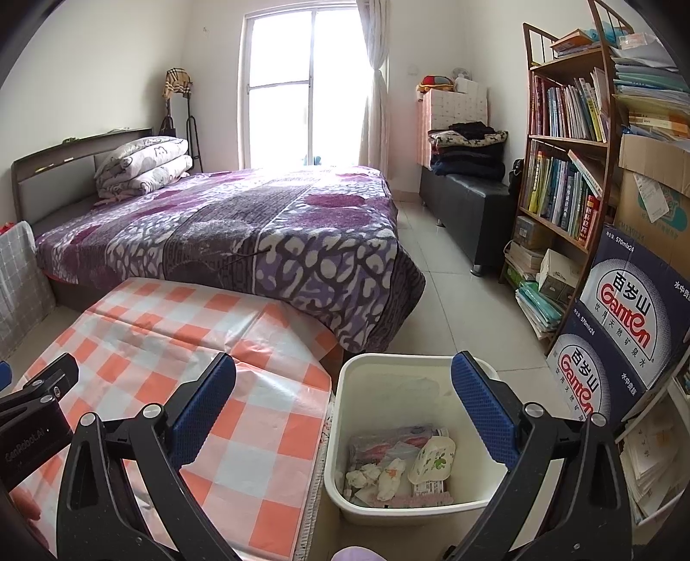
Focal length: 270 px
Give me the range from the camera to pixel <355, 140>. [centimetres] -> Around 224.4 centimetres.
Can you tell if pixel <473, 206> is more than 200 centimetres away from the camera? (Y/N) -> N.
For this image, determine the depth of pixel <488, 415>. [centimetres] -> Around 7.1 centimetres.
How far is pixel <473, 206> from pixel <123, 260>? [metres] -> Around 1.319 metres.
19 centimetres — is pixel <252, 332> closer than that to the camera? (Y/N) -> N.
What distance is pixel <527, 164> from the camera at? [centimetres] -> Around 79.2 centimetres.
